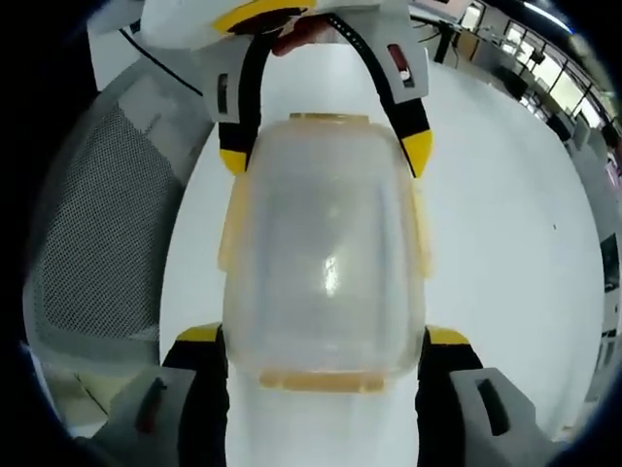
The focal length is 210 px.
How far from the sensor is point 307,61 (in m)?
0.31

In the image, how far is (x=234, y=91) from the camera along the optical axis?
8.4cm

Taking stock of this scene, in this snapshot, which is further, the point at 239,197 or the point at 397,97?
the point at 239,197

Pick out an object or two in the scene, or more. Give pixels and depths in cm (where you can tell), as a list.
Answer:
- side latches (229, 233): 11.2 cm
- mesh chair (97, 224)

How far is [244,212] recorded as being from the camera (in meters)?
0.12

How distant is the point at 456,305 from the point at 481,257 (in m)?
0.06

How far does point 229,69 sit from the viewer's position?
71mm

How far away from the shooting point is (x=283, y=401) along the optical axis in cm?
13.4

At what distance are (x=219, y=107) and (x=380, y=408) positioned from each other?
0.25 metres

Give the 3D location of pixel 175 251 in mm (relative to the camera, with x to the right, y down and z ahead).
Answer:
(-154, 16, 183)

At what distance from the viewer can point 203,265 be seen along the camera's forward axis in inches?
6.97

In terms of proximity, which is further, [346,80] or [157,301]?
[346,80]

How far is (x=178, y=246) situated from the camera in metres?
0.18

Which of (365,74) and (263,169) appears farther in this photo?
(365,74)

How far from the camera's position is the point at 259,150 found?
0.13m

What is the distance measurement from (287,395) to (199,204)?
210 millimetres

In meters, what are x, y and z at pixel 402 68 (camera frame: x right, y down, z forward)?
(0.040, -0.079, 0.067)

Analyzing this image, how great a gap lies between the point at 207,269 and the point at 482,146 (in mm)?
410
